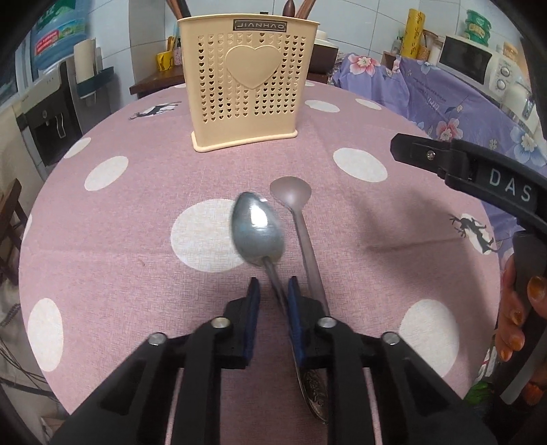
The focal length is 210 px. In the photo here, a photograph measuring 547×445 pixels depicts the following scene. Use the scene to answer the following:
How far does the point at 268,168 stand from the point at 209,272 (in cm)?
12.2

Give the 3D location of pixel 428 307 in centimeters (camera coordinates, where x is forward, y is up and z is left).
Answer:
(12.5, -6.1, -12.3)

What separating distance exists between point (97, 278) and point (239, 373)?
0.422ft

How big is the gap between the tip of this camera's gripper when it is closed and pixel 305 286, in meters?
0.021

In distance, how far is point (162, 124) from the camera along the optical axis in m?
0.272

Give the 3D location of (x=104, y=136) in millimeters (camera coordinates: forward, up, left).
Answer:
(262, 172, 311)

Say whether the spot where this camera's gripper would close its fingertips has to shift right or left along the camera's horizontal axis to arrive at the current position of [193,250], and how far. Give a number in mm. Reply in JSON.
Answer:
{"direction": "left", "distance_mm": 58}

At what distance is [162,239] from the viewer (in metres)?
0.147

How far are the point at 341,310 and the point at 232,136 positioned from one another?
0.208m

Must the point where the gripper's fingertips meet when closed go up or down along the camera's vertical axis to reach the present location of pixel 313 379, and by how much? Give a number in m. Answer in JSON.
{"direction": "down", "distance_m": 0.049}

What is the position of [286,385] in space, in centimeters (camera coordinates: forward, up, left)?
(9.5, -8.8, -0.7)

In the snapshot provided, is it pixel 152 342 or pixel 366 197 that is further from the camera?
pixel 366 197

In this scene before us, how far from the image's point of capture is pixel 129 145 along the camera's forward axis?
234 millimetres

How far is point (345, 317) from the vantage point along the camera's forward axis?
0.122 metres

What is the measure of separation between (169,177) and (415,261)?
0.811 ft

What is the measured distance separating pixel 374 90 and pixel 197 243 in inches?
33.58

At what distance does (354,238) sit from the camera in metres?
0.161

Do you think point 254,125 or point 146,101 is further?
point 146,101

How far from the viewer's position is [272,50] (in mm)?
151

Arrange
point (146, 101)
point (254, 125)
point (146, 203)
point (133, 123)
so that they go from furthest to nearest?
point (146, 101)
point (133, 123)
point (254, 125)
point (146, 203)

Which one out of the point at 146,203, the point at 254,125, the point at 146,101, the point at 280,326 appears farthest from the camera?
the point at 146,101

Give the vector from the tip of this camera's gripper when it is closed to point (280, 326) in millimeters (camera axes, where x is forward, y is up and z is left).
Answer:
(-14, -23, -4)

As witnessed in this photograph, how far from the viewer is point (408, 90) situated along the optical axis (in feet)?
2.264

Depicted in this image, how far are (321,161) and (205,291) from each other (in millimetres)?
180

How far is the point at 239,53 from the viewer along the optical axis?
0.471 ft

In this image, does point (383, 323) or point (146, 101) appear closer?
point (383, 323)

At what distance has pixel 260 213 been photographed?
13.7cm
